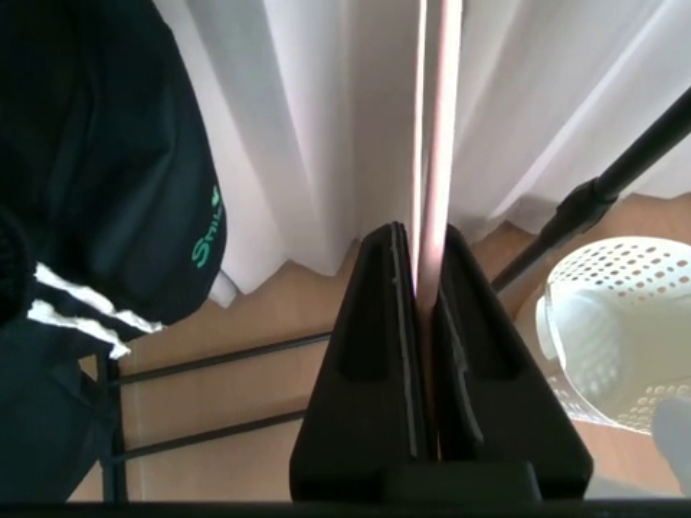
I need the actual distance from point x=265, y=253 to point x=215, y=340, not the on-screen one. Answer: About 0.272 metres.
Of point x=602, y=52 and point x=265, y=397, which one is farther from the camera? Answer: Point x=265, y=397.
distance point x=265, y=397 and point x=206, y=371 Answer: About 0.155 metres.
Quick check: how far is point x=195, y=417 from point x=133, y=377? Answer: About 0.172 metres.
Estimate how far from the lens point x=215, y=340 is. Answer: About 1.145 metres.
